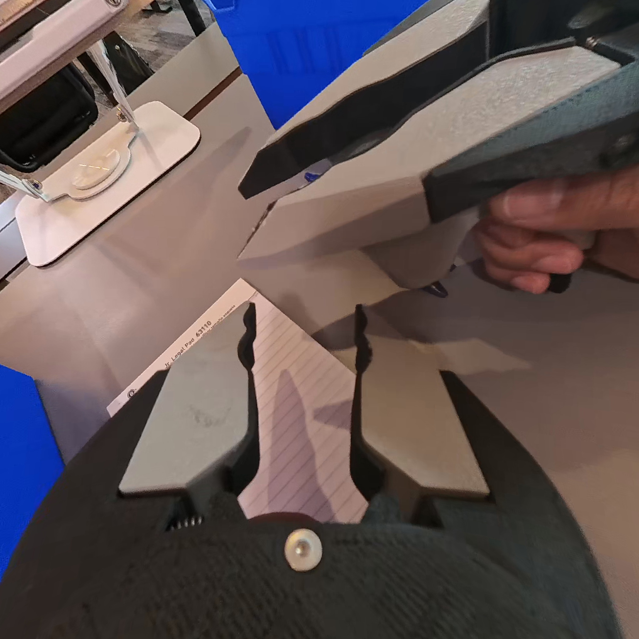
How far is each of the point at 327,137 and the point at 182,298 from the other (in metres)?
0.169

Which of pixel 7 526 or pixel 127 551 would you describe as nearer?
pixel 127 551

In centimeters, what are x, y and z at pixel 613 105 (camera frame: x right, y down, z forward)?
(5.5, -4.0, 6.4)

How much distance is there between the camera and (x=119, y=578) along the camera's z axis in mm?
43

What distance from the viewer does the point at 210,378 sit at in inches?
3.45

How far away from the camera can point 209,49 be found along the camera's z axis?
44.2 cm

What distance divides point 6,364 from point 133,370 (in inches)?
5.63

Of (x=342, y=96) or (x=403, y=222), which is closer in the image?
(x=403, y=222)

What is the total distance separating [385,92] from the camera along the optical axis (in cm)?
10.9

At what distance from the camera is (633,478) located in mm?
126

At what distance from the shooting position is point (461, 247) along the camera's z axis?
0.195m

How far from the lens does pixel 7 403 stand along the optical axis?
19.2 centimetres

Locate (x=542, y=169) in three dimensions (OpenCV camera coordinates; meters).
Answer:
(0.047, -0.032, 0.070)

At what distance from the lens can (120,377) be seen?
21.6 cm

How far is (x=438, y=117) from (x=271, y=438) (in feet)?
0.513

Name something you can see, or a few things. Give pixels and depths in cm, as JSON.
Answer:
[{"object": "white lined notepad", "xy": [297, 424], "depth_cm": 16.9}]

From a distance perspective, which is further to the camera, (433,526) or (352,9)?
(352,9)

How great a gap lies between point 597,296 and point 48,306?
0.404 meters
